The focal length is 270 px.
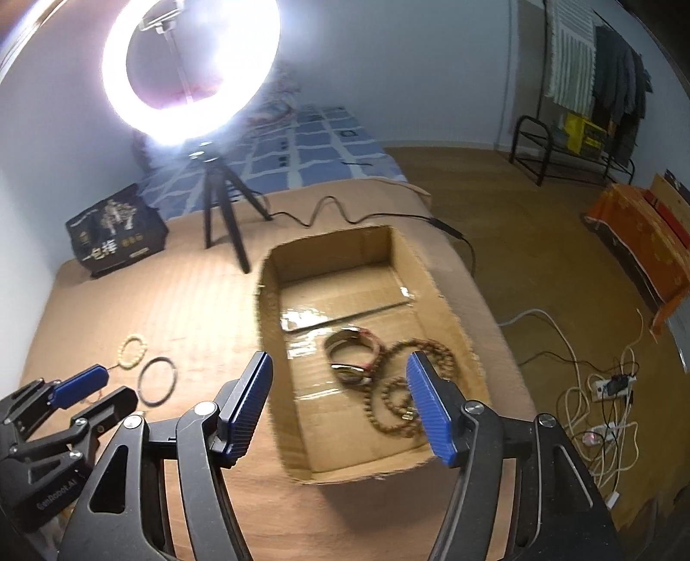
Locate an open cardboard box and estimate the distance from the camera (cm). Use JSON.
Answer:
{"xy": [276, 310], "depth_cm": 30.4}

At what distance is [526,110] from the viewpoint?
1239mm

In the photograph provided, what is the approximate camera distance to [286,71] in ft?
2.506

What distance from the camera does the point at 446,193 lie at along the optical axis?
1115 millimetres

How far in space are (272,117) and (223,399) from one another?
1.101m

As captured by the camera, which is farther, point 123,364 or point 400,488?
point 123,364

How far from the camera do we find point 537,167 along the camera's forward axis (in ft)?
4.309

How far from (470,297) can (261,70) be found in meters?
0.382

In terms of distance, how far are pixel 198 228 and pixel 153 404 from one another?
356 mm

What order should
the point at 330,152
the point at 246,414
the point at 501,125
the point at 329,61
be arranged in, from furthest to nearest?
the point at 501,125
the point at 329,61
the point at 330,152
the point at 246,414

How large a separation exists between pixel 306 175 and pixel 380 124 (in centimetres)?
112.0

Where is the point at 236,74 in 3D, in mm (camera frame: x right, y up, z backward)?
(-118, 243, -214)

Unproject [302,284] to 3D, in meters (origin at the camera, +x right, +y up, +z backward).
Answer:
(-0.049, 0.004, -0.344)

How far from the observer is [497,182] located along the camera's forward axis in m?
1.189

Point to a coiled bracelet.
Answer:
[354,356]

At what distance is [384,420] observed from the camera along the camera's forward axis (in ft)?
0.732

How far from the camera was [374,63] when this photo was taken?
3.567 feet

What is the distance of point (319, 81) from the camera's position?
1.150 m

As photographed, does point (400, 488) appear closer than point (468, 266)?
Yes
